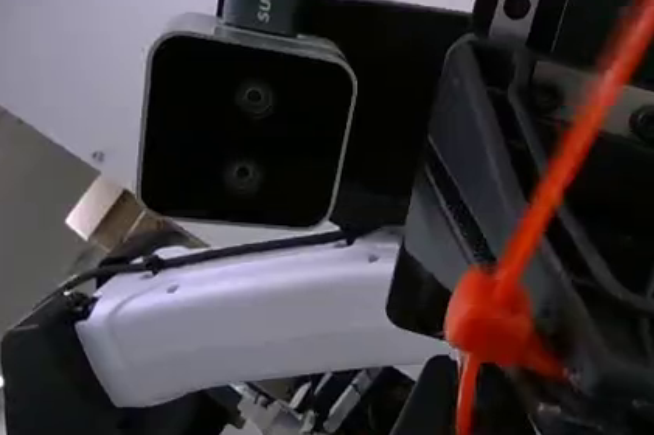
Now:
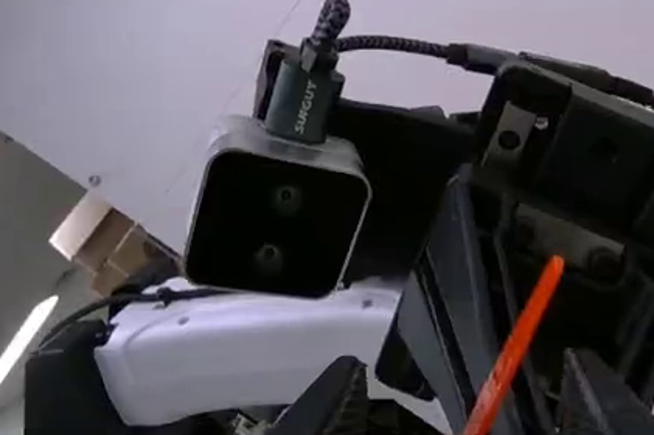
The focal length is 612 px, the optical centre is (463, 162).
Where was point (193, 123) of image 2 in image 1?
hidden
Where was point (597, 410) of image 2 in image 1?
on the gripper
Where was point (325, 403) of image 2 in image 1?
on the gripper
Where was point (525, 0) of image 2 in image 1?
out of view
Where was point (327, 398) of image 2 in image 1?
on the gripper
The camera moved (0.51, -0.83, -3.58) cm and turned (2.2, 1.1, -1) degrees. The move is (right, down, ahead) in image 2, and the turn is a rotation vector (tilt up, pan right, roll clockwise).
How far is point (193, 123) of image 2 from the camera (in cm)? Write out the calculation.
Match in image 1: hidden, so can't triangulate
Estimated depth ≈ 81.0 cm
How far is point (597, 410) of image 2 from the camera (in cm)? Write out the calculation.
Match in image 1: it moves with the camera, so can't triangulate
Estimated depth ≈ 7.2 cm
